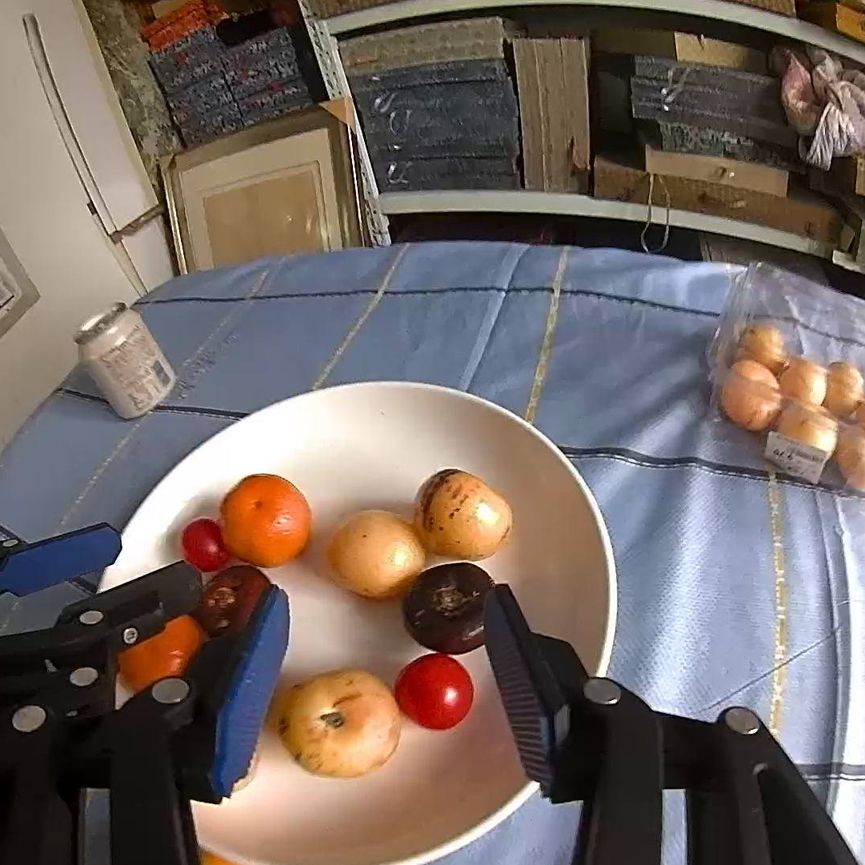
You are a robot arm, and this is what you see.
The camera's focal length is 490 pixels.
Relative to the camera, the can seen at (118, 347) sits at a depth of 34cm.
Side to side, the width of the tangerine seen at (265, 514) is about 4cm.
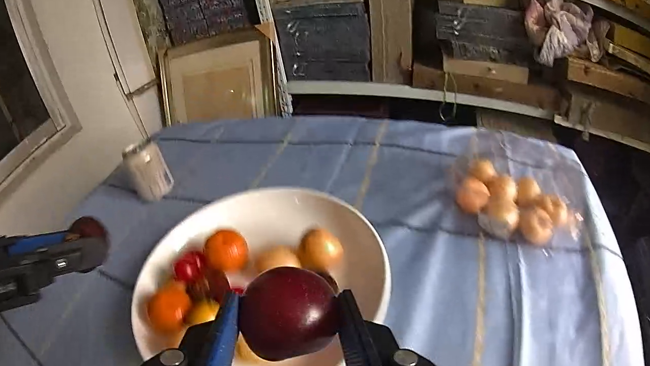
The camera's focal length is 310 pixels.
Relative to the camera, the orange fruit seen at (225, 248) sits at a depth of 31cm.
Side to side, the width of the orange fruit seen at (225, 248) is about 5cm.
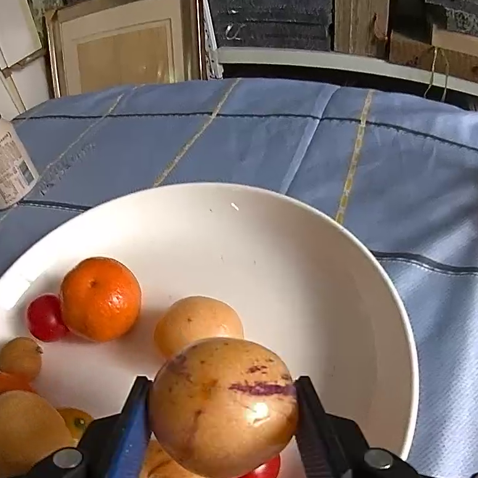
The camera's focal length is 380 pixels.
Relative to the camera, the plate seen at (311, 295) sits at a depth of 21cm.
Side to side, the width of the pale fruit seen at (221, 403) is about 4cm.
